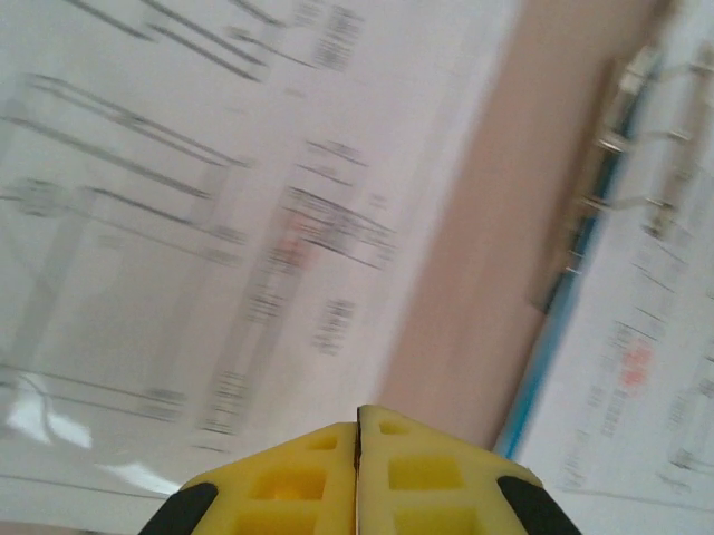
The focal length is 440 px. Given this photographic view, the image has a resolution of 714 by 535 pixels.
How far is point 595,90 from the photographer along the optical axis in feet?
0.535

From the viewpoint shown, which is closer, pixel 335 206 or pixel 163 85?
pixel 163 85

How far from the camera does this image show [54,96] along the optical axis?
0.101 m

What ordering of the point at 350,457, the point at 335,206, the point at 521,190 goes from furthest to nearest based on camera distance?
the point at 521,190 > the point at 335,206 > the point at 350,457

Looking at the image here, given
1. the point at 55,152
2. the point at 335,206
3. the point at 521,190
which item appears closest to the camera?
the point at 55,152

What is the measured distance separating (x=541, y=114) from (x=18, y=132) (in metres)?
0.156

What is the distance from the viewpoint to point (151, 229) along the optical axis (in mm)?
112

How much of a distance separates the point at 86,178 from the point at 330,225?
6.4 centimetres

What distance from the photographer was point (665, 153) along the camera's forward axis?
168mm

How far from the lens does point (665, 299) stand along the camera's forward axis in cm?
19.3

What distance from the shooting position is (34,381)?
10.6cm

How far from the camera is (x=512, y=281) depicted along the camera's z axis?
159 mm

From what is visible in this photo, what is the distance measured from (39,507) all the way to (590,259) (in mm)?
195

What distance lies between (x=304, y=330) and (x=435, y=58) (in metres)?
0.094

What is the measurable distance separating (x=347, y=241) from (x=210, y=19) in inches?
2.72

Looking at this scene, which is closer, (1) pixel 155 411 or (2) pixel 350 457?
(2) pixel 350 457

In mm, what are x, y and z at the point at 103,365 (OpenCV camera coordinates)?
(-64, 25, 111)

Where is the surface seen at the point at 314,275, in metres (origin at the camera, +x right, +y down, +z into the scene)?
(-0.011, 0.002, 0.130)

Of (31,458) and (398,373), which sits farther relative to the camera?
(398,373)

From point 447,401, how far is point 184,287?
0.316 ft

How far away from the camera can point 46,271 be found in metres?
0.104

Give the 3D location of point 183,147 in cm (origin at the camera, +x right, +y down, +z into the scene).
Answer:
(-4.3, -3.1, 11.3)

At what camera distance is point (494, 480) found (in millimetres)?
62
